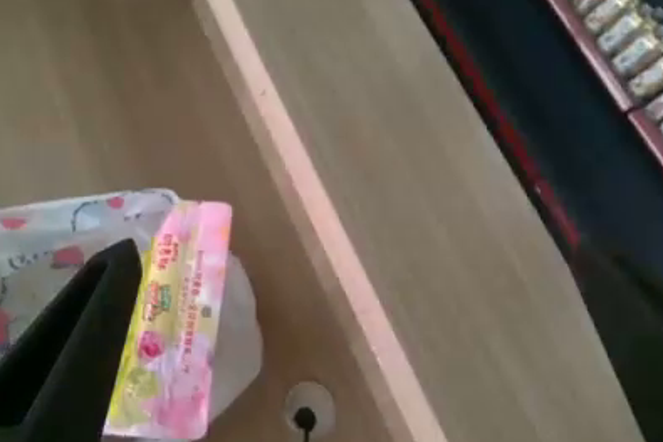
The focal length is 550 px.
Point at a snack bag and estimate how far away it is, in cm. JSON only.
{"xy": [161, 399], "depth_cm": 34.9}
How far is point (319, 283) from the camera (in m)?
0.649
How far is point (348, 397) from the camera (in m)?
0.604
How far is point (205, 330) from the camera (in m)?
0.371
